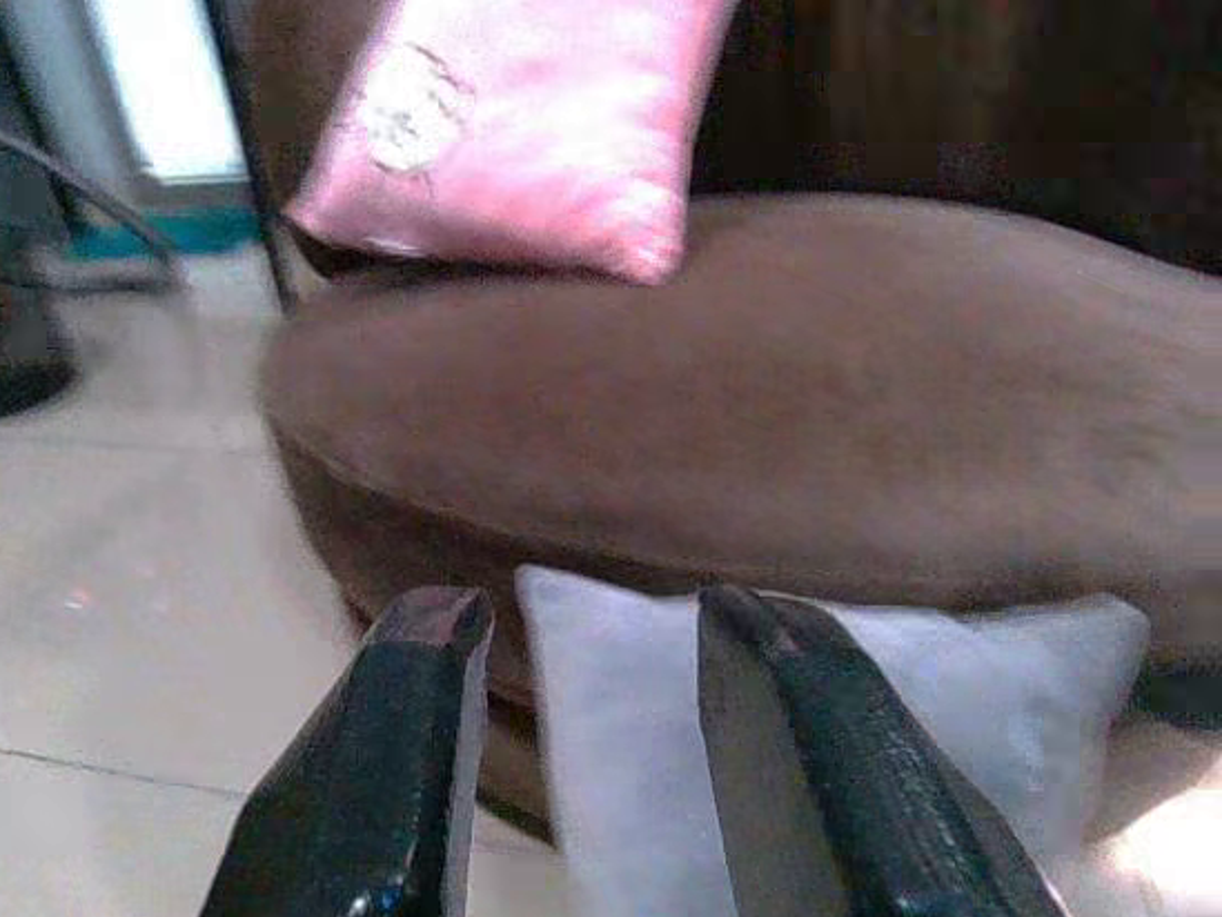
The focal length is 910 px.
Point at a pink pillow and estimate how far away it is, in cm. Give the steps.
Location: (501, 132)
Endpoints: (340, 103), (691, 141)
Size in the image = √((691 − 340)² + (141 − 103)²) = 353 px
True size ≈ 24.3 cm
Distance = focal length × true size / size in the image = 910 × 24.3 / 353 = 62.6 cm
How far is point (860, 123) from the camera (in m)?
0.771
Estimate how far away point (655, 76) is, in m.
0.591
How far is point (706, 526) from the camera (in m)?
0.446
